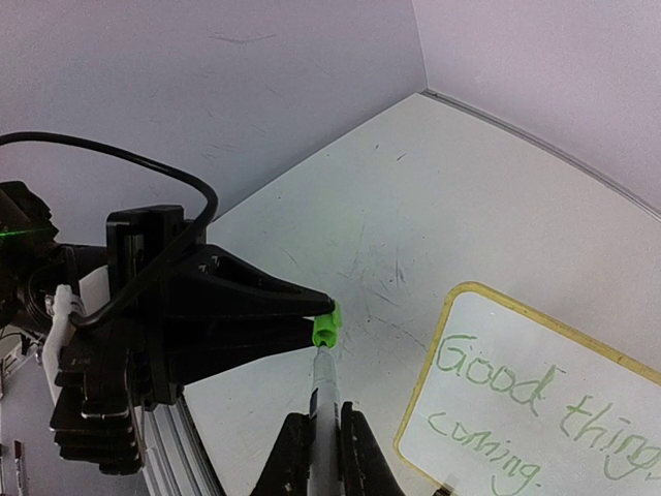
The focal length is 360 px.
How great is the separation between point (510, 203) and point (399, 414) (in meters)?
0.35

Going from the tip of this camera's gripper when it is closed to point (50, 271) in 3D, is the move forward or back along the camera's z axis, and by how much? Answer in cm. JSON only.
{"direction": "forward", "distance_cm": 5.5}

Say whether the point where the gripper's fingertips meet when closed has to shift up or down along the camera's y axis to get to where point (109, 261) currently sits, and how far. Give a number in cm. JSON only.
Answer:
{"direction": "up", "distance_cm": 4.5}

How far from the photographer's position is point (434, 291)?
0.44m

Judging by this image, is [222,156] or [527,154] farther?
[222,156]

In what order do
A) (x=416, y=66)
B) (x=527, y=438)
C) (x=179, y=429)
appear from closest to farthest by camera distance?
(x=527, y=438), (x=179, y=429), (x=416, y=66)

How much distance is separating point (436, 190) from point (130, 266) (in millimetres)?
495

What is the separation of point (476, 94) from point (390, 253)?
1.407 ft

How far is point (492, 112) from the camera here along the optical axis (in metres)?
0.64

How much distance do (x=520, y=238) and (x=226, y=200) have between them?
0.52 metres

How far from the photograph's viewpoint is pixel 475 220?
1.597 ft

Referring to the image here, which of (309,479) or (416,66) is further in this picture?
(416,66)

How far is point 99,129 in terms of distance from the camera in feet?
1.55

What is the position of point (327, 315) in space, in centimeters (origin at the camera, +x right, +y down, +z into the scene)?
(0.3, 3.2, 16.8)

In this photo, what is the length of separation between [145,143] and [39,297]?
1.502ft

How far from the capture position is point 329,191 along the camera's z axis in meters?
0.62

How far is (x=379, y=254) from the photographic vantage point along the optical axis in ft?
1.65

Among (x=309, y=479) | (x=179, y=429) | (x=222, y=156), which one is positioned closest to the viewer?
(x=309, y=479)

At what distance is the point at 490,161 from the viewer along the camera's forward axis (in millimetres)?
548

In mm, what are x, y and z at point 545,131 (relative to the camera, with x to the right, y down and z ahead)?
(415, -214, 545)

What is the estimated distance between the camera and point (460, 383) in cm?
23.8

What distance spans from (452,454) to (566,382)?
5.17 inches

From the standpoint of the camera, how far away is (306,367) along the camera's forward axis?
0.43 m

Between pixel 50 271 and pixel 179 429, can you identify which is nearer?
pixel 50 271

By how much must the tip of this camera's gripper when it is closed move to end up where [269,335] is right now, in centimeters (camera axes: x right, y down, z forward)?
(-2.6, -1.1, 6.7)

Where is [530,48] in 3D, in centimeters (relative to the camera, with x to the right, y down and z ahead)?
(35.1, -33.5, 46.1)

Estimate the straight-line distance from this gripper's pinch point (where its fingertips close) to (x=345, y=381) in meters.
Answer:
0.33
